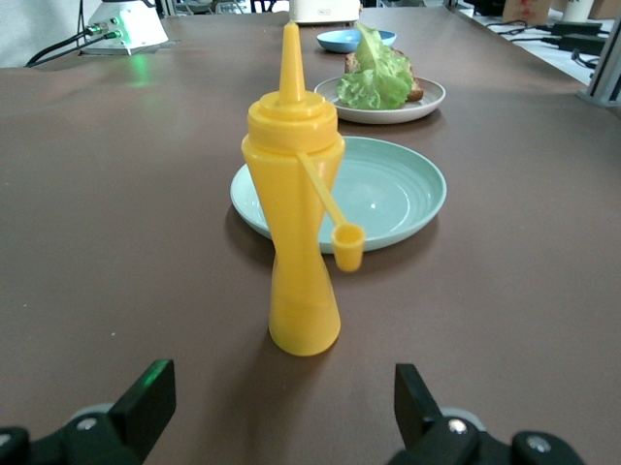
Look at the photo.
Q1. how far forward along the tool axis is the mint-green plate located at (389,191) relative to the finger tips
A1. 217 millimeters

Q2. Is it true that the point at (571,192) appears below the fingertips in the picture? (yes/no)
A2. no

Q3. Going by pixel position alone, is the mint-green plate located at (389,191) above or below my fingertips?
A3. above

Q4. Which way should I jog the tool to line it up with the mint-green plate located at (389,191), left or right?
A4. right

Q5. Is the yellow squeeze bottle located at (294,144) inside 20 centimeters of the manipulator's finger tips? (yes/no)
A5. yes

